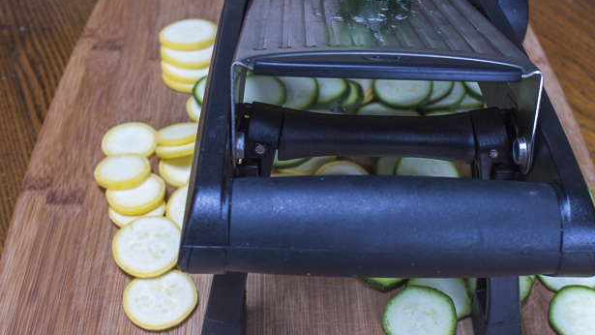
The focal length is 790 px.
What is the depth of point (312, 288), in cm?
46.0
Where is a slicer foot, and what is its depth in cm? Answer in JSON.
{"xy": [224, 318], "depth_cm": 40.9}
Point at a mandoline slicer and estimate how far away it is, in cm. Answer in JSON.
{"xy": [378, 210], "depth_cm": 33.9}
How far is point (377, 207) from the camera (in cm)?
33.9
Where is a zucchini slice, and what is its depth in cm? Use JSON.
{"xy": [420, 320], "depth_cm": 43.5}
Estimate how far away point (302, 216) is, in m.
0.338
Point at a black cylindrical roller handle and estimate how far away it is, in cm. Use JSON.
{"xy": [396, 228], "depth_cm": 33.7}
